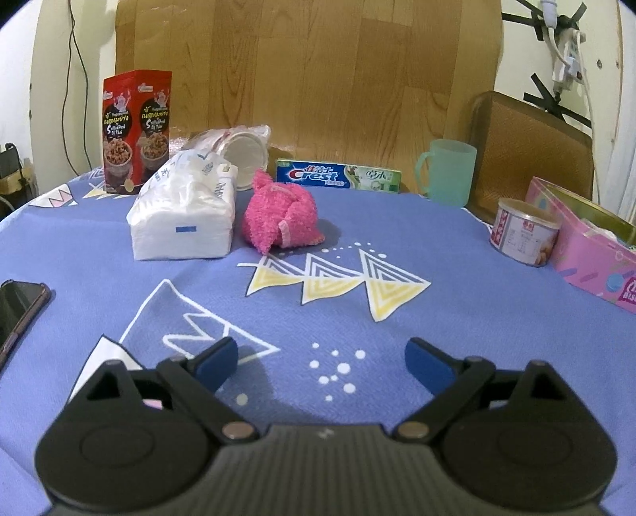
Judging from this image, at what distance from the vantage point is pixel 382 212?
14.00 inches

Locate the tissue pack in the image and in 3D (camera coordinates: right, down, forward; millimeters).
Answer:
(183,216), at (-105, -41, 197)

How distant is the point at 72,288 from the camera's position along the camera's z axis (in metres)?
0.163

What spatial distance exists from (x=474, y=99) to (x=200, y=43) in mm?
511

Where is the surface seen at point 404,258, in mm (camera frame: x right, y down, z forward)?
(68, -12, 253)

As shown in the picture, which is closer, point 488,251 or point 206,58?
point 488,251

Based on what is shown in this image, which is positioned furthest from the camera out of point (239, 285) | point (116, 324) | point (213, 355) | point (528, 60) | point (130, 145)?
point (528, 60)

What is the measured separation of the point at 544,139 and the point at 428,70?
0.870 feet

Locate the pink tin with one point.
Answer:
[584, 246]

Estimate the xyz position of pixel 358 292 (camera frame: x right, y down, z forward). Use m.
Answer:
(0.022, 0.014, 0.203)

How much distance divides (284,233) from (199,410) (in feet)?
0.552

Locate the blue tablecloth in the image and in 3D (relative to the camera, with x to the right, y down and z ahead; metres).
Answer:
(458,329), at (0.087, 0.038, 0.179)

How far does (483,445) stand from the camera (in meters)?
0.048

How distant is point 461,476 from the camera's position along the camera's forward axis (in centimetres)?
4.1

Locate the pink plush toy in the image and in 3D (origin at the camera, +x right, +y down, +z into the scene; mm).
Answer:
(280, 218), at (-35, -40, 220)

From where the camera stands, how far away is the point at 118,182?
0.346 m

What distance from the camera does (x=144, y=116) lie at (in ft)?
1.028

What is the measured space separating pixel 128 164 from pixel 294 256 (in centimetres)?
30.4

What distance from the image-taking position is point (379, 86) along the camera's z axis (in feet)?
1.419

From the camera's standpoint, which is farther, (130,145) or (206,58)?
(206,58)

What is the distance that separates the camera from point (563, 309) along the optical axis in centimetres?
20.9
